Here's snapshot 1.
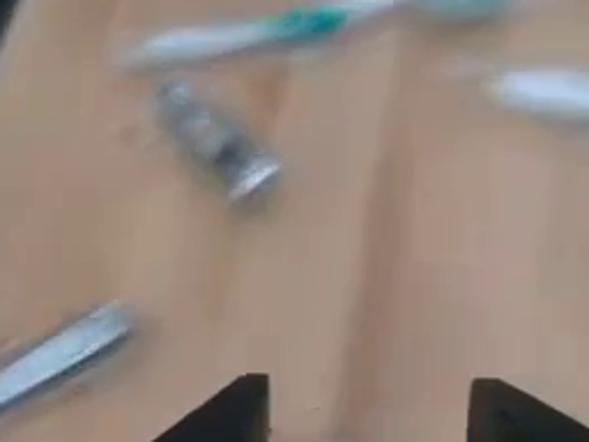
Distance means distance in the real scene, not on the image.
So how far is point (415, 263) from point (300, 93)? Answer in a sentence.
The segment joining point (415, 263) and point (300, 93) has a length of 9.1 cm.

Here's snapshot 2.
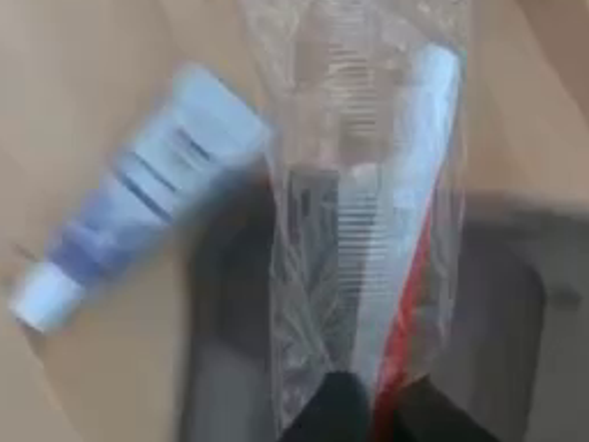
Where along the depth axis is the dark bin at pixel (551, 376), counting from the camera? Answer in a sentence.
The distance from the camera to the dark bin at pixel (551, 376) is 27.2 cm.

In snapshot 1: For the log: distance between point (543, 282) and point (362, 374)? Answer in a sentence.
The estimated distance from point (362, 374) to point (543, 282) is 6.8 cm.

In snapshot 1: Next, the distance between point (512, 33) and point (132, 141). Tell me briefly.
Straight-line distance, point (512, 33) to point (132, 141): 16.0 cm.

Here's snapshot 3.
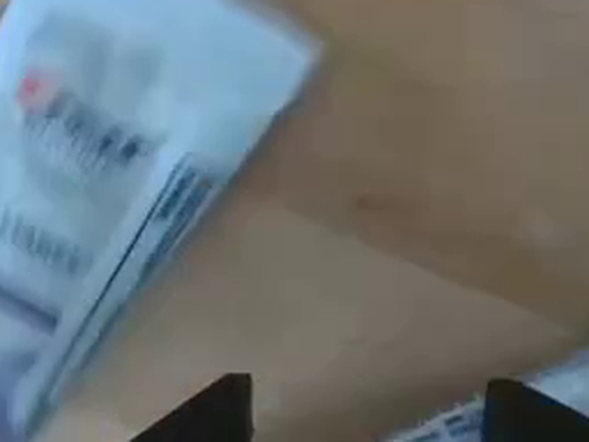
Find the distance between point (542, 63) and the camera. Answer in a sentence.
Point (542, 63) lies at roughly 9.8 cm from the camera.

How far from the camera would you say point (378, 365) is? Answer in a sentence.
The z-distance from the camera to point (378, 365) is 11.8 cm.

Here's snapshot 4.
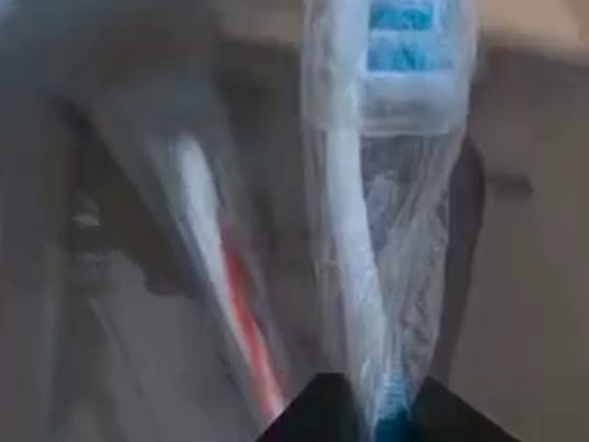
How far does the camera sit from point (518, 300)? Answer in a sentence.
Looking through the camera, point (518, 300) is about 22.9 cm away.

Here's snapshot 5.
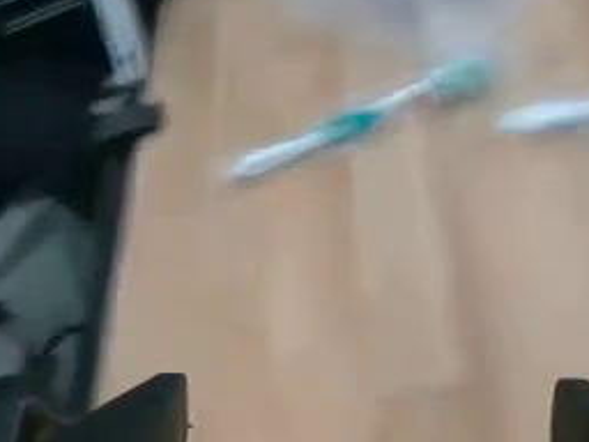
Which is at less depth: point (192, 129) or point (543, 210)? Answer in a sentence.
Measured from the camera, the closer of point (192, 129) and point (543, 210) is point (543, 210).

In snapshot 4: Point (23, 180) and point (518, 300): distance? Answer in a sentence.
The distance from point (23, 180) to point (518, 300) is 14.9 cm.

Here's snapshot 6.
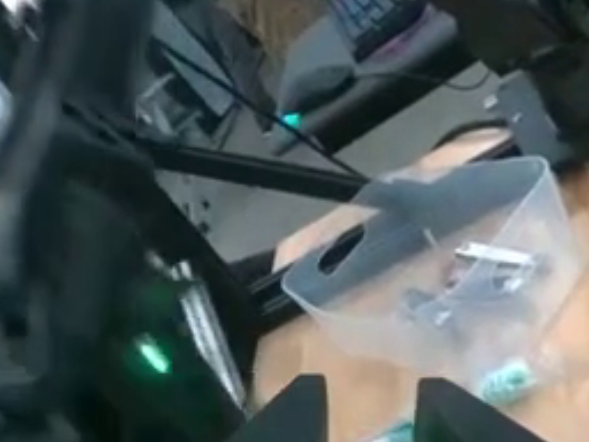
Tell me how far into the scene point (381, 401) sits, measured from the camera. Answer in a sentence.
Point (381, 401) lies at roughly 52.4 cm from the camera.

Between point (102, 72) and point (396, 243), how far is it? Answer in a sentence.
Going straight from point (396, 243) to point (102, 72) covers 39.2 cm.

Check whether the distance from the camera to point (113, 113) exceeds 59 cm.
no

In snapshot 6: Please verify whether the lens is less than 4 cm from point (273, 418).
no

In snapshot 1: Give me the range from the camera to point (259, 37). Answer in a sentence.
Point (259, 37) appears at a camera distance of 32.4 cm.

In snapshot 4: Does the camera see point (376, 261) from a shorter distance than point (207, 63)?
yes

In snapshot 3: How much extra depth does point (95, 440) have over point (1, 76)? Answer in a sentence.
Subtracting the depth of point (1, 76) from that of point (95, 440) gives 3.4 cm.

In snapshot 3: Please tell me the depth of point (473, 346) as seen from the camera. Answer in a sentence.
The distance between the lens and point (473, 346) is 11.6 cm.

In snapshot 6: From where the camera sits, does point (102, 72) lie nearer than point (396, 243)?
yes

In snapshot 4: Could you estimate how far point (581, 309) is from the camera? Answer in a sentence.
Along the camera's viewing axis, point (581, 309) is 23.4 cm out.

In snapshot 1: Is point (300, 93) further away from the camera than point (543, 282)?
yes

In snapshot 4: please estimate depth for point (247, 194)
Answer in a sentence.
Point (247, 194) is at a depth of 21.3 cm.

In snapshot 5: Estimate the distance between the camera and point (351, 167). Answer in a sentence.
The picture puts point (351, 167) at a depth of 42.4 cm.

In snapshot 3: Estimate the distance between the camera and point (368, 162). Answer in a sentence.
The picture puts point (368, 162) at a depth of 10.5 cm.

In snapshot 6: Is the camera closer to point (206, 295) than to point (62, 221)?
no

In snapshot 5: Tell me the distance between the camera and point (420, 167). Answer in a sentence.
The camera is separated from point (420, 167) by 40.4 cm.

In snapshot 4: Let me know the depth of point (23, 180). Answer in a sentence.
The scene depth at point (23, 180) is 20.4 cm.

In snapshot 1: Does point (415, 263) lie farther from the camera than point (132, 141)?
no

